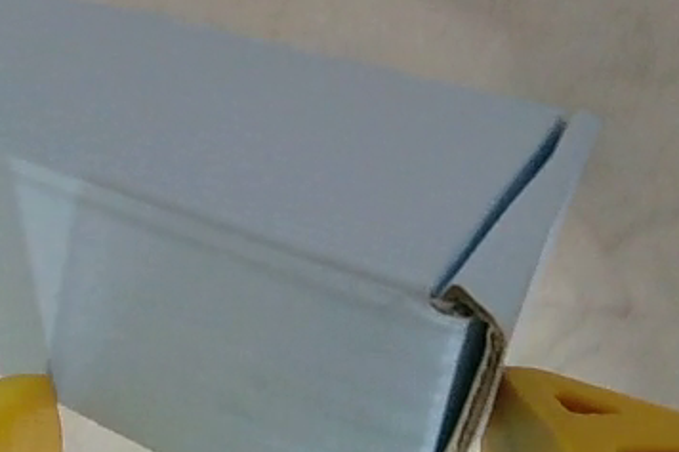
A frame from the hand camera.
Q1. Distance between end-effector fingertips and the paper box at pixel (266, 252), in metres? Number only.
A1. 0.030

